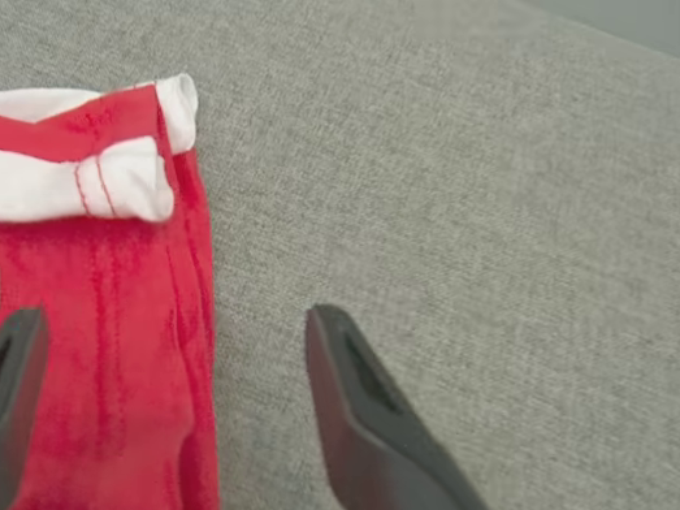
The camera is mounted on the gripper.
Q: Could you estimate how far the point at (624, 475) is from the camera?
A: 15.5 centimeters
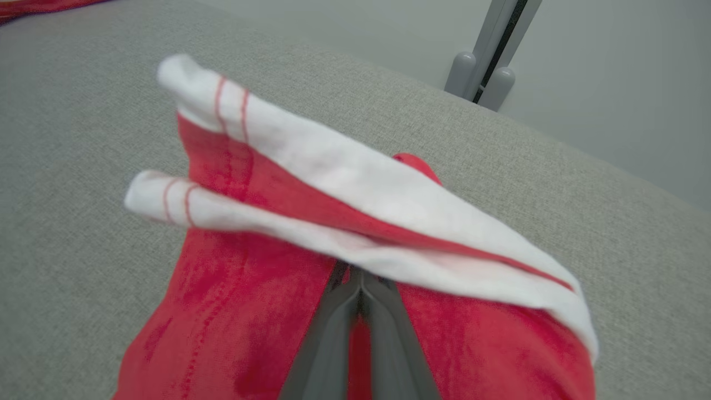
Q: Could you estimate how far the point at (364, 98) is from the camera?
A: 21.8 centimeters
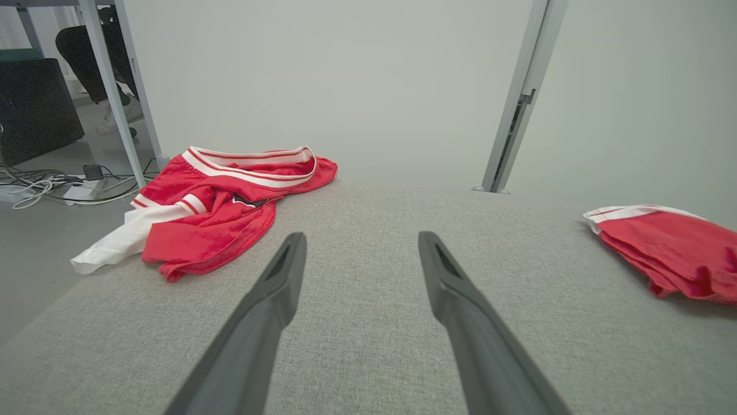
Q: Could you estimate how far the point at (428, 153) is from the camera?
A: 78.5 centimeters
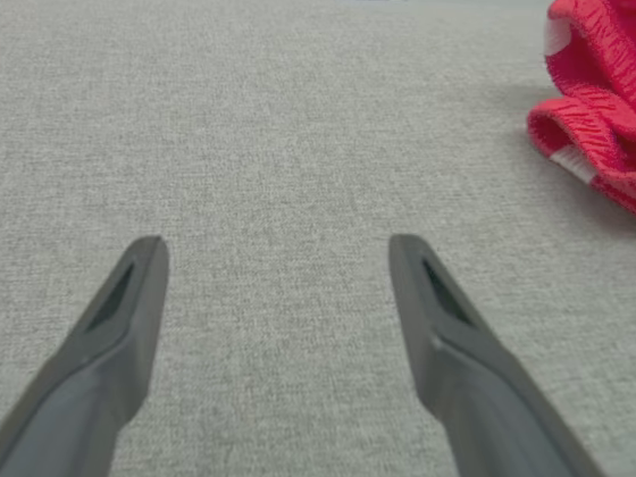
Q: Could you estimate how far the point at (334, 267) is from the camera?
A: 17.6 centimeters
